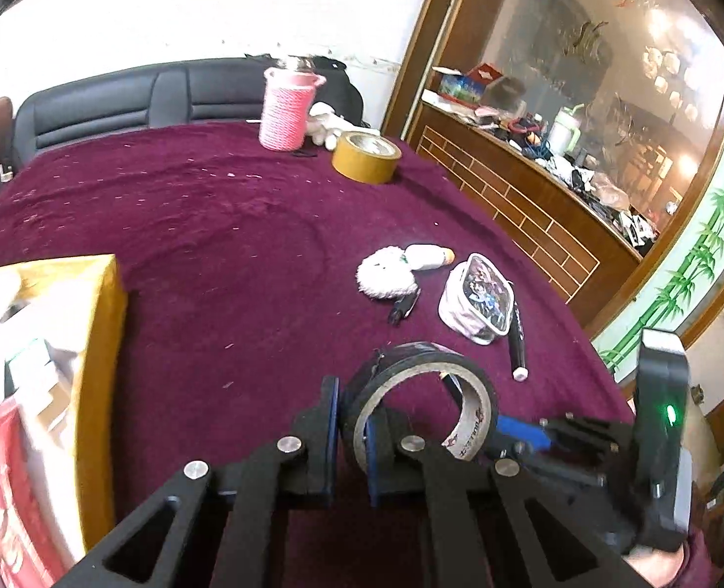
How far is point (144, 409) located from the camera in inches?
5.68

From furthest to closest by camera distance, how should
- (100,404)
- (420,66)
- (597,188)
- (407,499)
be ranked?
(420,66), (597,188), (100,404), (407,499)

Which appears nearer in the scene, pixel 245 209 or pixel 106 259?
pixel 106 259

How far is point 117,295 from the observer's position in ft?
0.571

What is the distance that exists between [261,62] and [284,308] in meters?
1.465

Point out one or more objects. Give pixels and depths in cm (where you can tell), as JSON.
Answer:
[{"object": "yellow box", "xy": [90, 368]}, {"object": "maroon table", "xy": [234, 250], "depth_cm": 26.8}, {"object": "black tape roll", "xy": [422, 408], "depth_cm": 21.0}]

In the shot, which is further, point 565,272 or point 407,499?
point 565,272

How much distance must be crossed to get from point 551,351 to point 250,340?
318 millimetres

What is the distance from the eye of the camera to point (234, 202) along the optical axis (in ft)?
1.061

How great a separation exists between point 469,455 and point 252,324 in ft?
0.571

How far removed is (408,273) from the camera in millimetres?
265

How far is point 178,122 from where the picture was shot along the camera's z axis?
981 mm

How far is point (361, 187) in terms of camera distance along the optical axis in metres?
0.439

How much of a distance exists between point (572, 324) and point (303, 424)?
1.361 ft

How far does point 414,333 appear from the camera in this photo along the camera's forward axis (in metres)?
0.259

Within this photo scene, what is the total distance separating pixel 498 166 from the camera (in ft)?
3.080

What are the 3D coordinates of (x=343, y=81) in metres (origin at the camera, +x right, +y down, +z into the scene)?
(-0.081, -1.098, 1.284)

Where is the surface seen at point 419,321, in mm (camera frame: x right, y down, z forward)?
(53, 25, 273)
